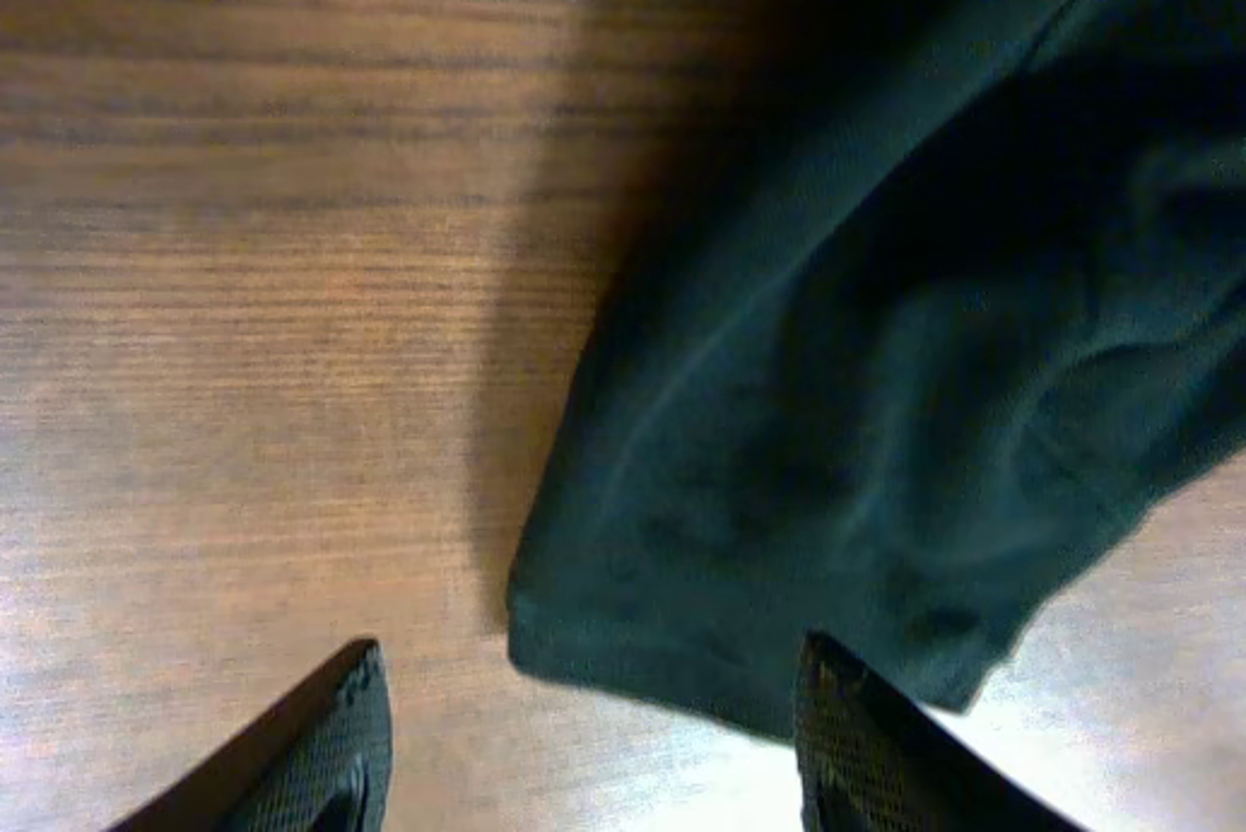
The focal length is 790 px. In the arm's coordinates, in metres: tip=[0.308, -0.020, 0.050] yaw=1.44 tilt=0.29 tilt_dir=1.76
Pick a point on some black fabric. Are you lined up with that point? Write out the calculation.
Black fabric: at (1006, 300)
Where the gripper would land: (506, 462)
Error right in the picture ≈ 0.100 m
Error up in the picture ≈ 0.029 m
Picture right, in the arm's axes = (cos(yaw), sin(yaw)) = (cos(1.44), sin(1.44)) = (0.130, 0.991)
Picture up, in the arm's axes = (-sin(yaw), cos(yaw)) = (-0.991, 0.130)
Move = error right × picture right + error up × picture up = 0.100 × (0.130, 0.991) + 0.029 × (-0.991, 0.130) = (-0.016, 0.103) m
Goal = tip + move = (0.308, -0.020) + (-0.016, 0.103) = (0.292, 0.083) m
Distance to move = √((-0.016)² + 0.103²) = 0.104 m
Lined up (within 0.02 m)? 0.104 ≥ 0.02, so no
